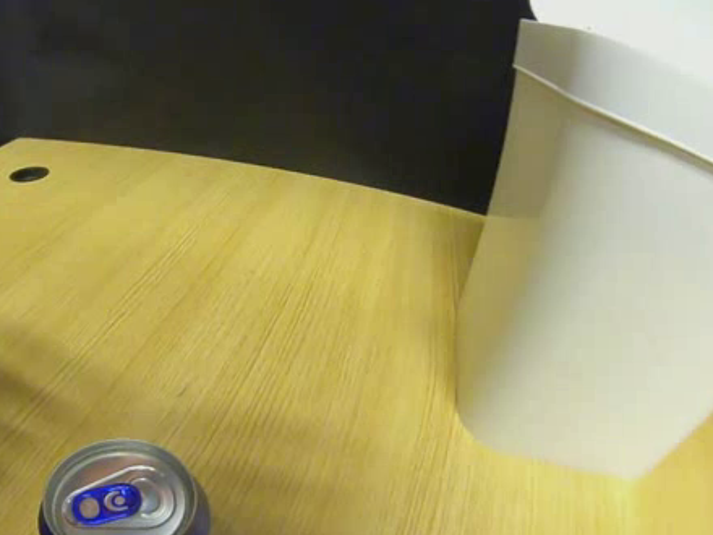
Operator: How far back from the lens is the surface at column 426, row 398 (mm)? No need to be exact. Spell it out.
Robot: Three hundred twenty-nine millimetres
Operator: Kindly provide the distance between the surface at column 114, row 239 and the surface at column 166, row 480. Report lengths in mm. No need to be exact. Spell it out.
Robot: Three hundred fifty-five millimetres
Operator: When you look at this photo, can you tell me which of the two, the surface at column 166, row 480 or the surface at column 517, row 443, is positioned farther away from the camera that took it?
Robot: The surface at column 517, row 443
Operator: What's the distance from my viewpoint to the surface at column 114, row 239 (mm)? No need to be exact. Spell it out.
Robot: Four hundred thirty-two millimetres
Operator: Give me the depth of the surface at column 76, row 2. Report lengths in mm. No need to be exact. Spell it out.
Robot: Four hundred ninety-three millimetres
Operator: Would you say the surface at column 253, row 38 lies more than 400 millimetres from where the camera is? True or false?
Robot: True
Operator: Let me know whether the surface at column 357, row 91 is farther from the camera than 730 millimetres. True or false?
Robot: False
